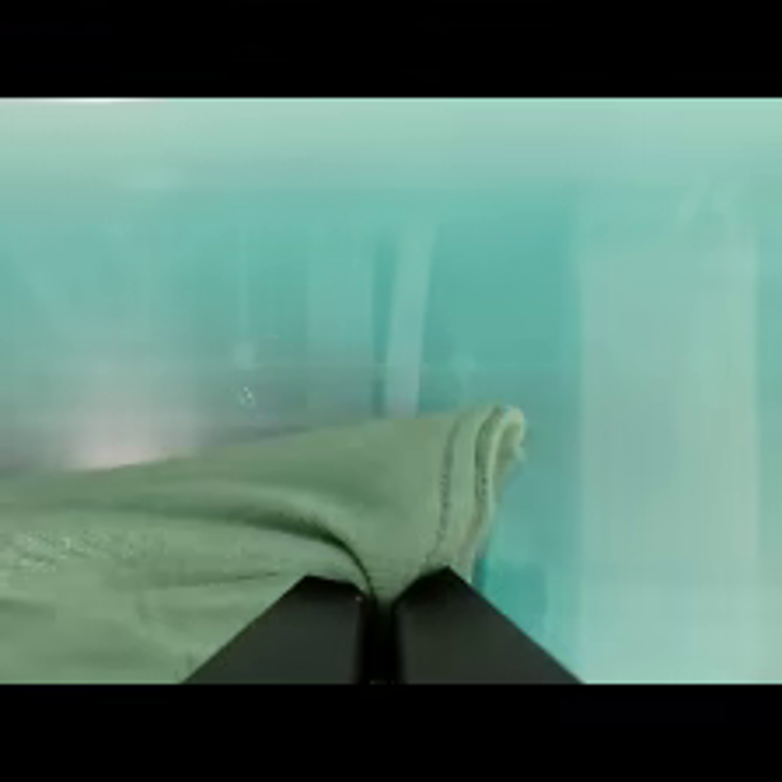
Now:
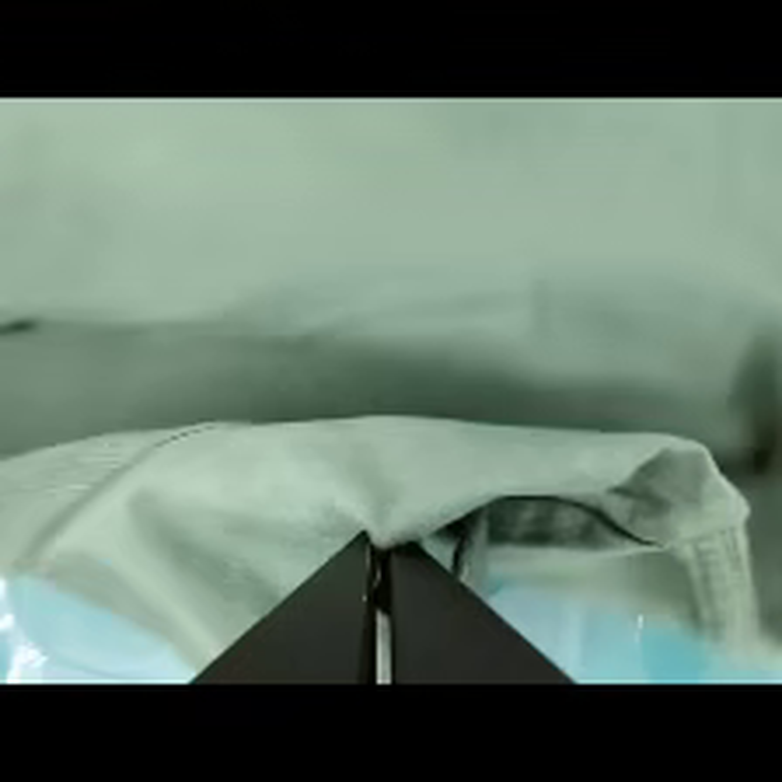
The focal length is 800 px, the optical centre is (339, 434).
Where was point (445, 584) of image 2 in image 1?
on the gripper
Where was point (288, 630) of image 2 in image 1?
on the gripper
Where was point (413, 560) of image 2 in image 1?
on the gripper
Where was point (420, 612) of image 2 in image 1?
on the gripper
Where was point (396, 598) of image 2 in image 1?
on the gripper
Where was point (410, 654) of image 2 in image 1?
on the gripper
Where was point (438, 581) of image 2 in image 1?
on the gripper
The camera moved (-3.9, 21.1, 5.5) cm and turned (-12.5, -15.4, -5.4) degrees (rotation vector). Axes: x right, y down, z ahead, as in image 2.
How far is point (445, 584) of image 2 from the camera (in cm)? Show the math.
Same point in image 1: it moves with the camera, so can't triangulate
Estimated depth ≈ 13.9 cm
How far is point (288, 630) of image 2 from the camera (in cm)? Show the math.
Same point in image 1: it moves with the camera, so can't triangulate
Estimated depth ≈ 12.1 cm
